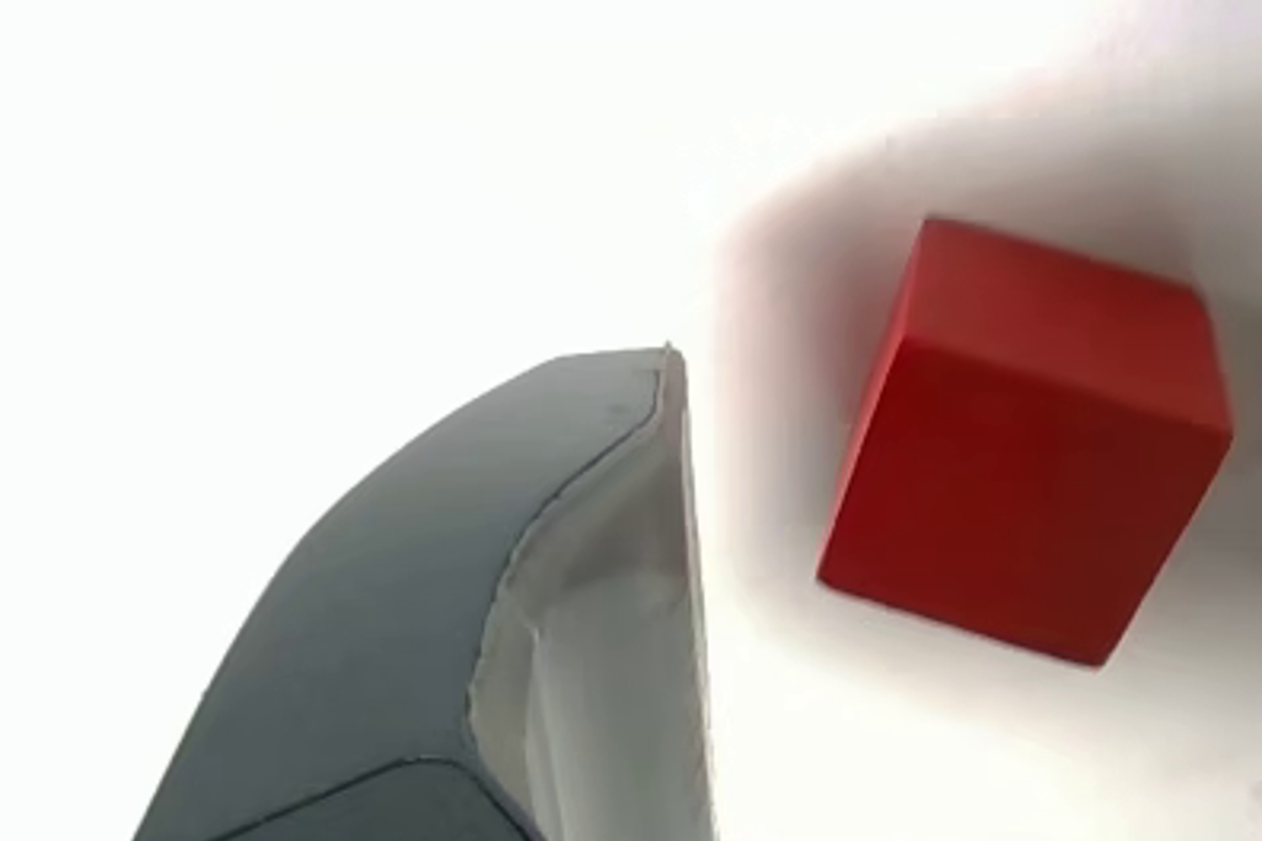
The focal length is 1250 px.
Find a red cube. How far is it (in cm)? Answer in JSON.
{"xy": [1030, 441], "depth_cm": 14.9}
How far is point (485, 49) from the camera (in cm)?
17.8
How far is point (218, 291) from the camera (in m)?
0.21
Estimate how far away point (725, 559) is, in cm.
22.0
